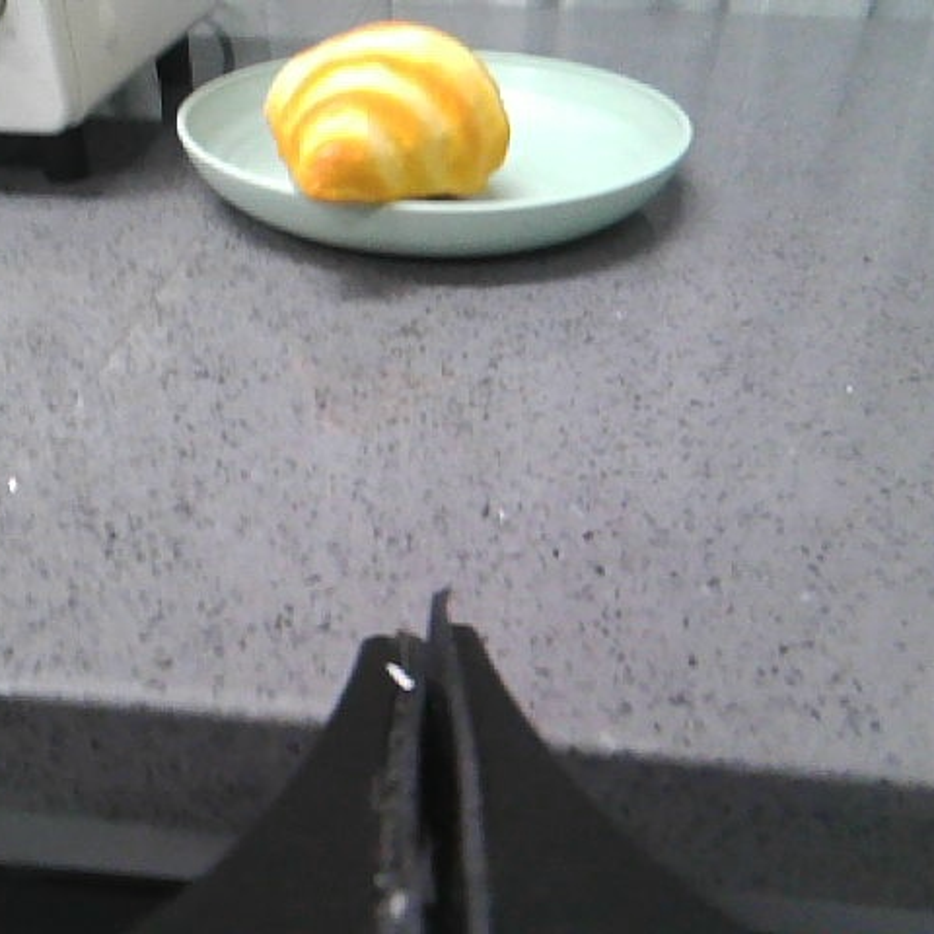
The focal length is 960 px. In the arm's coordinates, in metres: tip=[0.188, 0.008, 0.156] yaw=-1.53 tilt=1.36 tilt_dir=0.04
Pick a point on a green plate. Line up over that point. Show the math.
Green plate: at (598, 141)
Going straight down, the gripper lands at: (435, 932)
Offset right in the picture ≈ 0.076 m
Offset up in the picture ≈ 0.329 m
Picture right, in the arm's axes = (cos(yaw), sin(yaw)) = (cos(-1.53), sin(-1.53)) = (0.041, -0.999)
Picture up, in the arm's axes = (-sin(yaw), cos(yaw)) = (0.999, 0.041)
Move = offset right * picture right + offset up * picture up = 0.076 * (0.041, -0.999) + 0.329 * (0.999, 0.041) = (0.332, -0.062) m
New position = tip + move = (0.188, 0.008) + (0.332, -0.062) = (0.520, -0.054) m
Length of the move = sqrt(0.332^2 + (-0.062)^2) = 0.338 m
Lined up before the move (within 0.02 m)? 0.338 >= 0.02, so no
